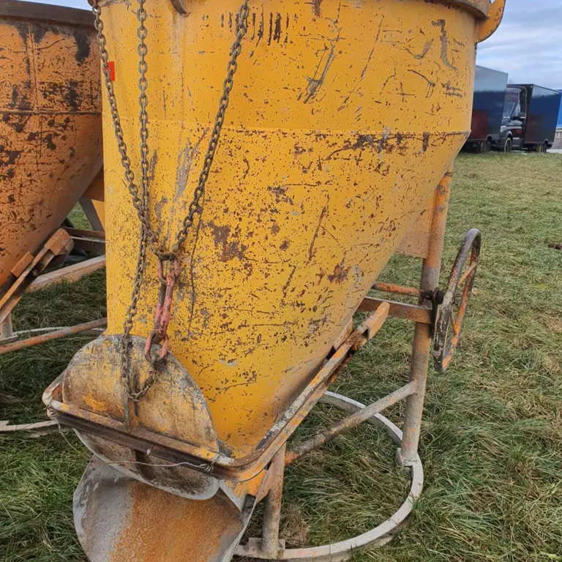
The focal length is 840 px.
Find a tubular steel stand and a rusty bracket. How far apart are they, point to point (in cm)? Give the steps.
Tubular steel stand: pixel (424, 329), depth ≈ 238.1 cm
Rusty bracket: pixel (198, 452), depth ≈ 168.9 cm
Gap across the image ≈ 61.1 cm
Depth gap = 238.1 - 168.9 = 69.2 cm
Distance = √(gap across the image² + depth gap²) = √(61.1² + 69.2²) = 92.3 cm
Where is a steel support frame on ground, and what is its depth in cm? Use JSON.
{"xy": [371, 414], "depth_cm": 230.8}
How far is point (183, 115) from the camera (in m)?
1.67
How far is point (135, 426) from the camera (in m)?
1.75
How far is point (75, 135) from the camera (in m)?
2.35
